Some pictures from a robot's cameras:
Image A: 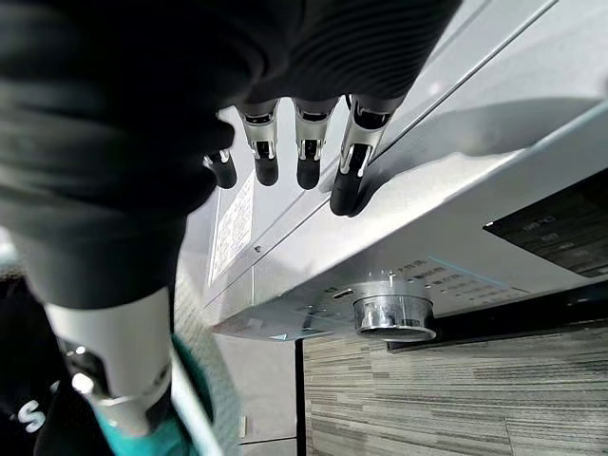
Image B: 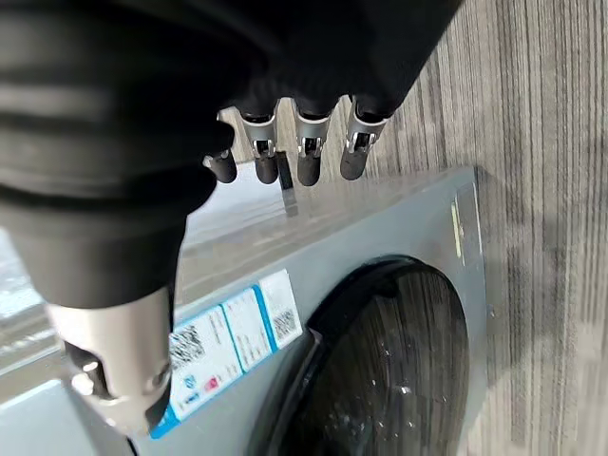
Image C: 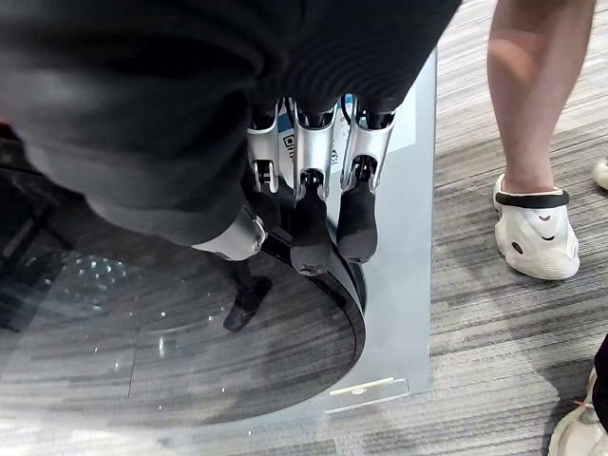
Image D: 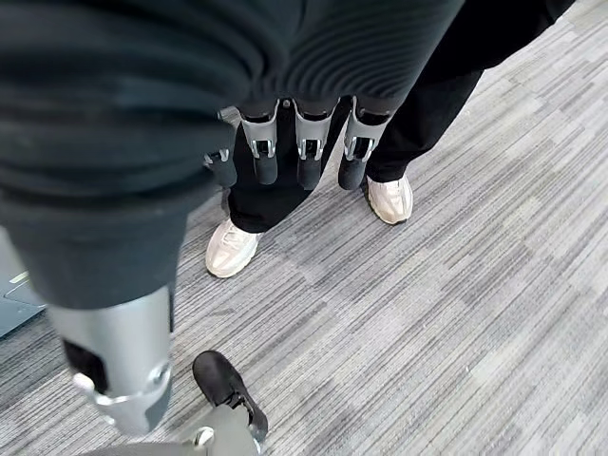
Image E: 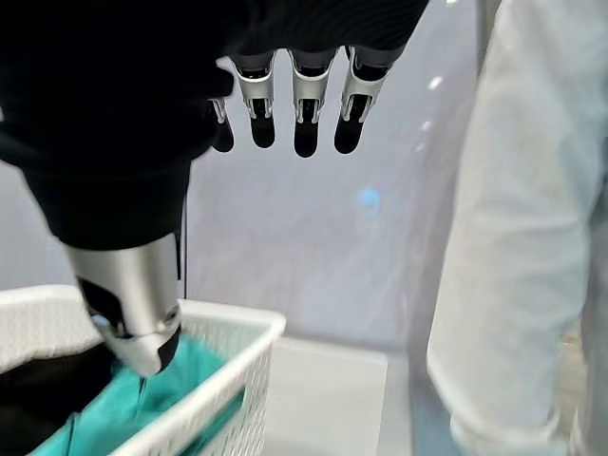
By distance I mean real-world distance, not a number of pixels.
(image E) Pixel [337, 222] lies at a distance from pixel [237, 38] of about 20.2 in.
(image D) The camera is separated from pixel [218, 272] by 24.3 in.
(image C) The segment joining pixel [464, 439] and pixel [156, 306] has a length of 22.8 in.
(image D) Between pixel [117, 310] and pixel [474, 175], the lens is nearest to pixel [117, 310].
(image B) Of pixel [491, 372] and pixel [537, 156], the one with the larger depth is pixel [491, 372].
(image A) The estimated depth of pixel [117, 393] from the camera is 2.8 in.
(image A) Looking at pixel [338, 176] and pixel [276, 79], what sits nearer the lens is pixel [276, 79].
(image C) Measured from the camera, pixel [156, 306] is 8.1 in away.
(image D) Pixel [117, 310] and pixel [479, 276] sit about 30.9 in from each other.
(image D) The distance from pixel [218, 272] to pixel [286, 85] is 22.2 in.
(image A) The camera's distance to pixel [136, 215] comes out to 2.0 in.
